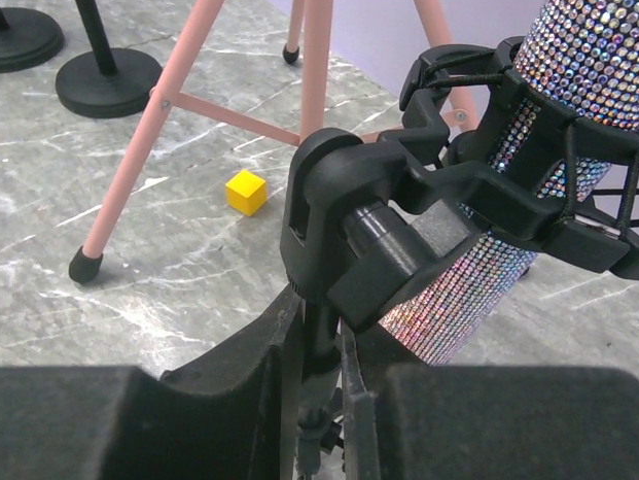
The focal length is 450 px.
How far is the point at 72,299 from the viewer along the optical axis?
1.109 feet

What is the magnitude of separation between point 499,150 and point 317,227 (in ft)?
0.21

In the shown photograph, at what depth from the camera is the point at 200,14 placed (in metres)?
0.25

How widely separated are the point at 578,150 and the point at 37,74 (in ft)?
1.85

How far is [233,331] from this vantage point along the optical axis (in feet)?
1.08

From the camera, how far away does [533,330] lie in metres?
0.34

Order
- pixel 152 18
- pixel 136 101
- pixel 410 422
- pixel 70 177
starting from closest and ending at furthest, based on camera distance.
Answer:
pixel 410 422
pixel 70 177
pixel 136 101
pixel 152 18

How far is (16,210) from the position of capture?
0.38 meters

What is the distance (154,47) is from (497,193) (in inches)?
21.72

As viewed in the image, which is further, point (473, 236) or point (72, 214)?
point (72, 214)

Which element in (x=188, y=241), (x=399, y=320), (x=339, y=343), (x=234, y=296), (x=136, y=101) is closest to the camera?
(x=339, y=343)

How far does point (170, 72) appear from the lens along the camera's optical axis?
0.27 m

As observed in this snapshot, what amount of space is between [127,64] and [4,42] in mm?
138

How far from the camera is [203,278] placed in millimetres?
355

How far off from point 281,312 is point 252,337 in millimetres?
19

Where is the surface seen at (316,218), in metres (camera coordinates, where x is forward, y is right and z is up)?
(0.084, 0.000, 0.004)

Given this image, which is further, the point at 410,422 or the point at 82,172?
the point at 82,172

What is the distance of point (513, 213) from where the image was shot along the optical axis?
9.9cm

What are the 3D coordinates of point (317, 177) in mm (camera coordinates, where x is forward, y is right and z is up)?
(82, 0, 11)

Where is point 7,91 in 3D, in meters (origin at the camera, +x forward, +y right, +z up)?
(0.478, -0.327, 0.156)

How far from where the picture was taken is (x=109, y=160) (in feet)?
1.40

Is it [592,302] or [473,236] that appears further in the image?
[592,302]

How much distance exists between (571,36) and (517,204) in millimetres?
42
